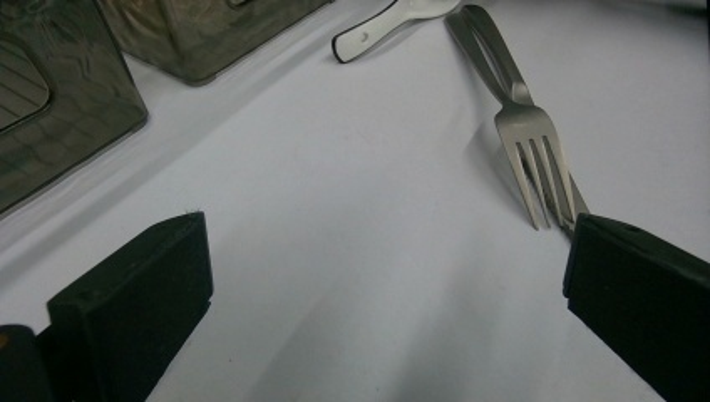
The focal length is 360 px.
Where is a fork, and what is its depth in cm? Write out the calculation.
Location: (523, 121)
Edges: (495, 125), (537, 107)
Size in pixels = √((537 - 495)² + (125 - 107)²) = 46 px
Physical size ≈ 2.0 cm
Depth = focal length × physical size / size in pixels = 360 × 2.0 / 46 = 15.7 cm
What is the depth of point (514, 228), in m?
0.161
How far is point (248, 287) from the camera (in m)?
0.138
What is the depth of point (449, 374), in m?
0.123
